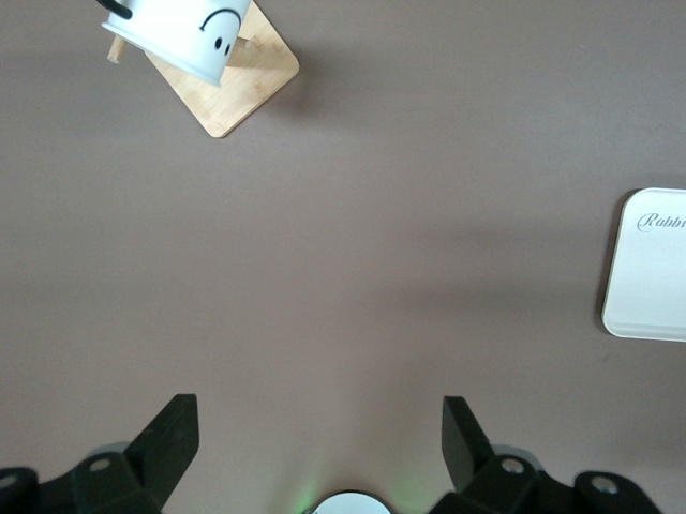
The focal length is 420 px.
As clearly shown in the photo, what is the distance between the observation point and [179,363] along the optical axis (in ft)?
2.192

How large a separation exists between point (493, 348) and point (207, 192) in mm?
492

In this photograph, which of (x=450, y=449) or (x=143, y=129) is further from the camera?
(x=143, y=129)

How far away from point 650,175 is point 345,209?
0.428 metres

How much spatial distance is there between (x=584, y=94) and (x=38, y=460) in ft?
3.433

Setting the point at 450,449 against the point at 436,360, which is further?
the point at 436,360

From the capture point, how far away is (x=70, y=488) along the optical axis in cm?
10.0

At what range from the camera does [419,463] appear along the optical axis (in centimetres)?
68.4

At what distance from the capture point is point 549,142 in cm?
57.2

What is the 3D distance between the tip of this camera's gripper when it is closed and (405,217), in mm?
466

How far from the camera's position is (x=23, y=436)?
2.330 feet

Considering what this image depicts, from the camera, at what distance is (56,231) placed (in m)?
0.633

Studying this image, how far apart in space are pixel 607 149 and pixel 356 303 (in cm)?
41.4

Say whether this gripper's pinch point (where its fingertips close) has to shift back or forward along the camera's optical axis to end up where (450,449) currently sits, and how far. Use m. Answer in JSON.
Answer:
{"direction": "back", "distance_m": 0.027}

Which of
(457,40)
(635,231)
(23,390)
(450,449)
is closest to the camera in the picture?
(450,449)

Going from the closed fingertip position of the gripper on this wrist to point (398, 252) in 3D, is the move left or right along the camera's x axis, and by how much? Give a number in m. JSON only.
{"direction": "right", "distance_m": 0.087}

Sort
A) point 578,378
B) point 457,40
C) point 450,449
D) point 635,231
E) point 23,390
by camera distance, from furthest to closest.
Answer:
point 23,390
point 578,378
point 635,231
point 457,40
point 450,449

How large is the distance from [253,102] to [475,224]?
0.357 m

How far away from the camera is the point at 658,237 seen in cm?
58.7

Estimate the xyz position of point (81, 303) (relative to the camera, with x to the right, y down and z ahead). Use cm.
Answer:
(-42.0, 6.7, 65.5)

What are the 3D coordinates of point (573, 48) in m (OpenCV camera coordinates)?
(0.302, -0.283, 0.546)

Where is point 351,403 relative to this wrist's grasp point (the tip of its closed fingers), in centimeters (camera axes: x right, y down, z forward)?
(1.8, 16.6, 50.3)

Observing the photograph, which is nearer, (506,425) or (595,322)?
(595,322)

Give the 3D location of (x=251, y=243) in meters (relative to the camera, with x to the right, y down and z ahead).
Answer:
(-0.142, -0.027, 0.622)

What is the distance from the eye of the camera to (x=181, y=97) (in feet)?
1.881

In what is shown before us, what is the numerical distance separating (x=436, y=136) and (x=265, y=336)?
15.50 inches

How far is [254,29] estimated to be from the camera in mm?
551
